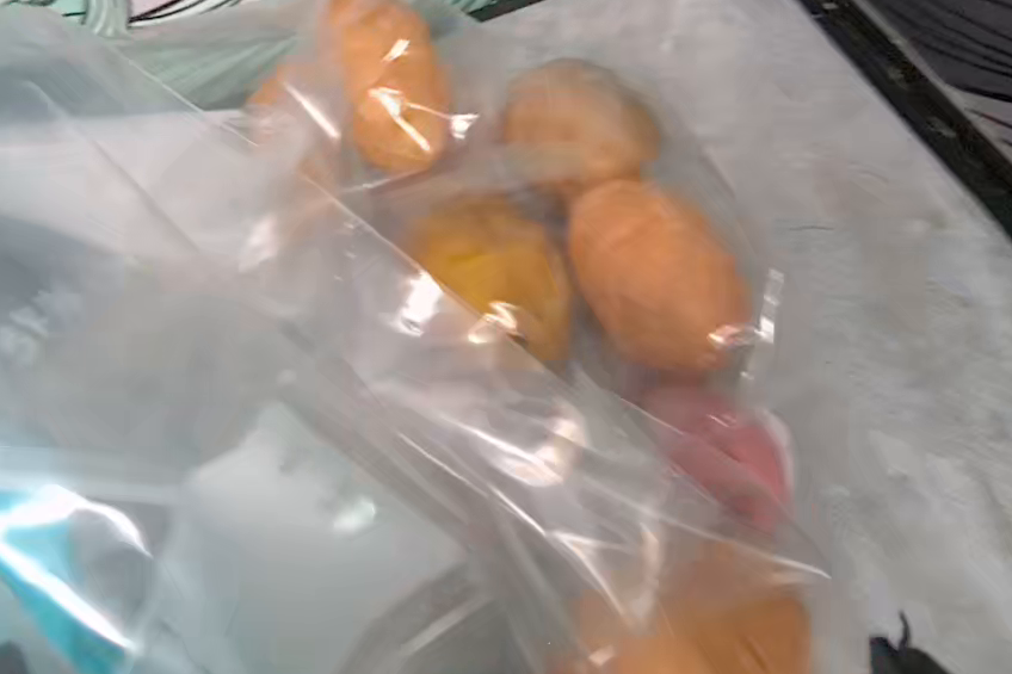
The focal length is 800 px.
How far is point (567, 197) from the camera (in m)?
0.35
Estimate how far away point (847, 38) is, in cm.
44.3
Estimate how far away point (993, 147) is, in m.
0.39
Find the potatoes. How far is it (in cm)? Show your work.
Location: (656, 272)
Opposite edges: (591, 313), (721, 243)
Size in pixels = √((721 − 591)² + (313 − 243)²) = 148 px
Real size ≈ 5.9 cm
Distance = focal length × real size ÷ size in pixels = 800 × 5.9 ÷ 148 = 31.9 cm
